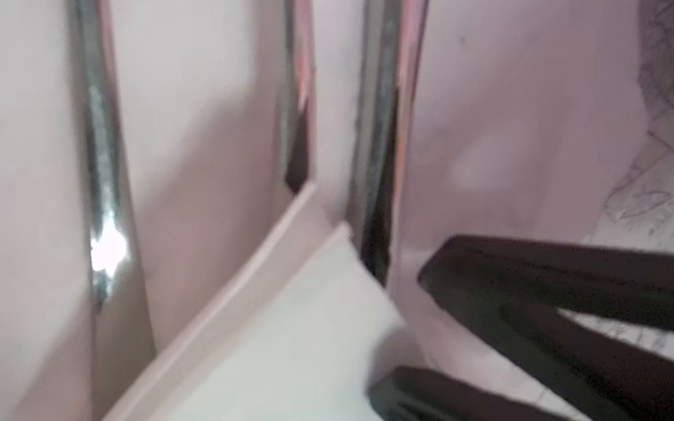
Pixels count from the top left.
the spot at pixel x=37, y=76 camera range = 6.3 cm
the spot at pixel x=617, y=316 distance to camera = 11.1 cm
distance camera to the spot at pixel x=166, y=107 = 7.9 cm
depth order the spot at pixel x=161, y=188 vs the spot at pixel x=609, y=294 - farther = the spot at pixel x=609, y=294
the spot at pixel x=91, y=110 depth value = 7.0 cm
